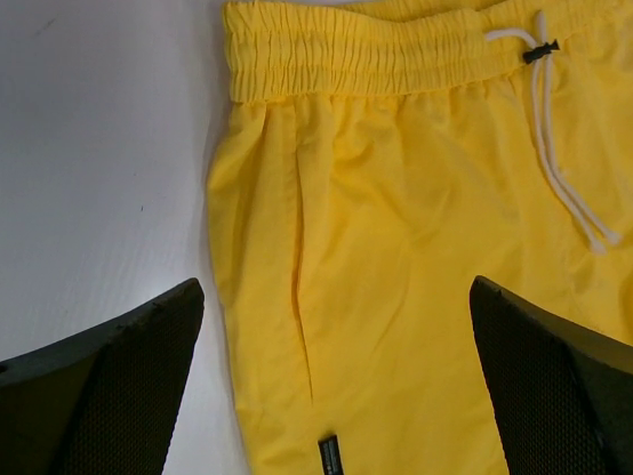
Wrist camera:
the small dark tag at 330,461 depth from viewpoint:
28.1 cm.
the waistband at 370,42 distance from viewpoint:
26.1 cm.
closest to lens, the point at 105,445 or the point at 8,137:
The point at 105,445.
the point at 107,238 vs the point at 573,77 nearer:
The point at 107,238.
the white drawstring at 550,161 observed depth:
32.0 cm.
